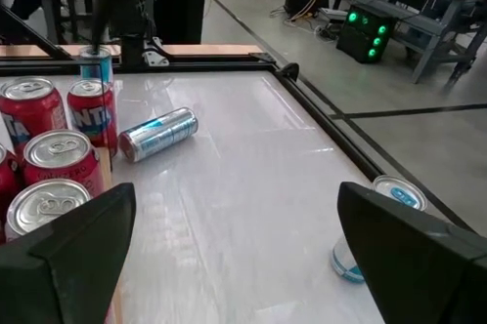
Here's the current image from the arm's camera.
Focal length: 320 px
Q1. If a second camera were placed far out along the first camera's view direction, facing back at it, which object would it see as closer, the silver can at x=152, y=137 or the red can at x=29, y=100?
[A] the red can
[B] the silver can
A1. B

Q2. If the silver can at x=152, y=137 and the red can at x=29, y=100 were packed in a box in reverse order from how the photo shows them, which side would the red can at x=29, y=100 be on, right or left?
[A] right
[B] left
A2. A

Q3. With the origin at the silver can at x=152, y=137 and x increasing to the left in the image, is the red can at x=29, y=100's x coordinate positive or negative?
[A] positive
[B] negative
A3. A

